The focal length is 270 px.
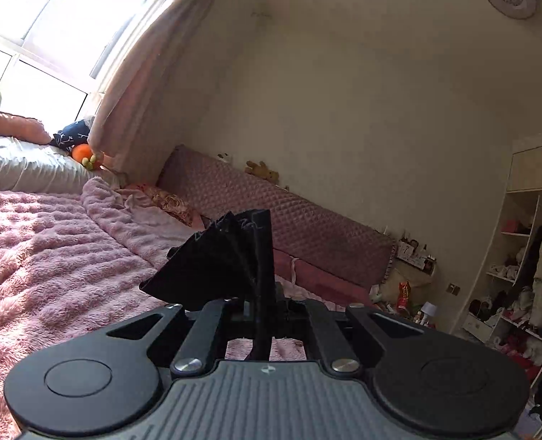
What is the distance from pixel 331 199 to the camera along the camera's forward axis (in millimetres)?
2288

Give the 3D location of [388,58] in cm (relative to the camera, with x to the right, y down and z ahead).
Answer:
(116.3, -160.6, 212.2)

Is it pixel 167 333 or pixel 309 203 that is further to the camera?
pixel 309 203

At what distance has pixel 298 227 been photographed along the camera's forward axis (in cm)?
204.7

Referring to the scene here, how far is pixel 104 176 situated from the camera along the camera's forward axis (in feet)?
4.414

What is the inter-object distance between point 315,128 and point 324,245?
1043mm

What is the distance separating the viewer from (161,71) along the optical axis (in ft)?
4.732

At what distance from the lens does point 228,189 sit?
2097 mm

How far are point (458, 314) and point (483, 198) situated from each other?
1213 millimetres

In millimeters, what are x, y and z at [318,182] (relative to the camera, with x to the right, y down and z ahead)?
(412, -329, 2294)

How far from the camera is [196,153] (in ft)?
7.159

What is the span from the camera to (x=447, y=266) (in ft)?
7.057

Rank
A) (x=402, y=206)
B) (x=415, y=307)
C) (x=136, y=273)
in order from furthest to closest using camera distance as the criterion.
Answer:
1. (x=402, y=206)
2. (x=415, y=307)
3. (x=136, y=273)

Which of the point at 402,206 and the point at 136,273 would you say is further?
the point at 402,206

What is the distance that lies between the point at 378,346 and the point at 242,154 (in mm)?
2371

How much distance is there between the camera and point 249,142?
2336 mm

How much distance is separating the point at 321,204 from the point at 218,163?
0.943 metres
